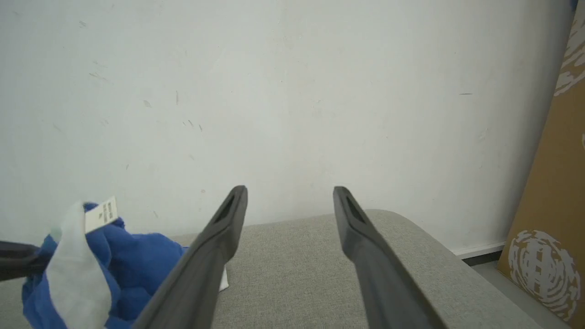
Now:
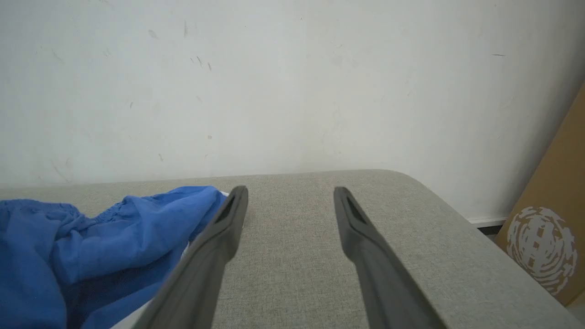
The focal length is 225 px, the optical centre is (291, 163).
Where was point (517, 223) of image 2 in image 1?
[516, 247]
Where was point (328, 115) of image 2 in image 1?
[315, 161]
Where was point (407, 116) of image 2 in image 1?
[389, 156]
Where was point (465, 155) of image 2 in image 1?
[451, 186]
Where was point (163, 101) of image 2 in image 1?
[157, 162]
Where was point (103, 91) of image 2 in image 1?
[100, 157]
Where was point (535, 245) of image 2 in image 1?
[537, 269]
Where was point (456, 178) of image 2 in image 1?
[447, 209]
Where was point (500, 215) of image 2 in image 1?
[498, 240]
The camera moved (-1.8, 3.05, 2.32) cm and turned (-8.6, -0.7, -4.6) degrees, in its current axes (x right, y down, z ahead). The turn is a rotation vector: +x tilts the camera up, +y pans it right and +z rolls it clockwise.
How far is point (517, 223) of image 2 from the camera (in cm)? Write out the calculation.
Same point in image 1: (516, 247)
Lens distortion: too large to triangulate
Depth ≈ 65.3 cm
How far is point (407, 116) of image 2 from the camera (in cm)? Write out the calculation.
Same point in image 1: (389, 156)
Lens distortion: small
With the camera's turn undone = (389, 156) rotated by (8.6, 0.7, 4.6) degrees = (395, 130)
Disparity in y = 130 - 116 = 14 px
Pixels from centre = 130 - 163 = -33 px
Depth = (focal length * move down - pixels from centre * move ahead) / disparity = (225 * 3.05 - (-33) * 2.32) / 14 = (686.25 - (-76.56)) / 14 = 762.81 / 14 = 54.5 cm
